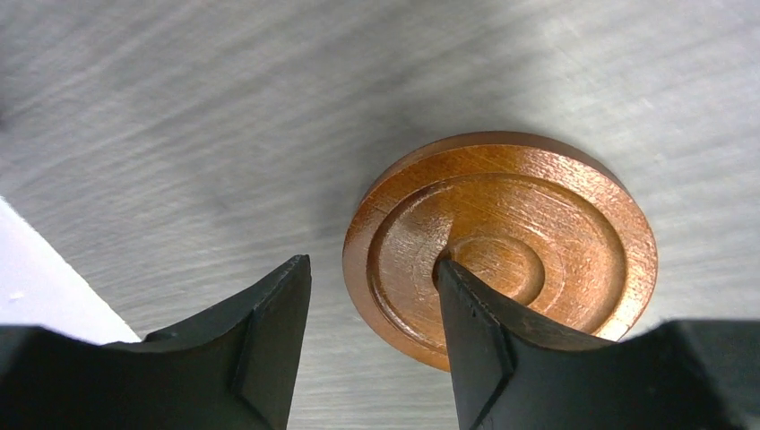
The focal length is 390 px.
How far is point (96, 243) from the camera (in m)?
0.191
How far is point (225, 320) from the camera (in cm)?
8.3
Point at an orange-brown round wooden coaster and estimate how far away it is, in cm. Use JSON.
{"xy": [497, 199], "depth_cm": 13.1}
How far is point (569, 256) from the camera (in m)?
0.135
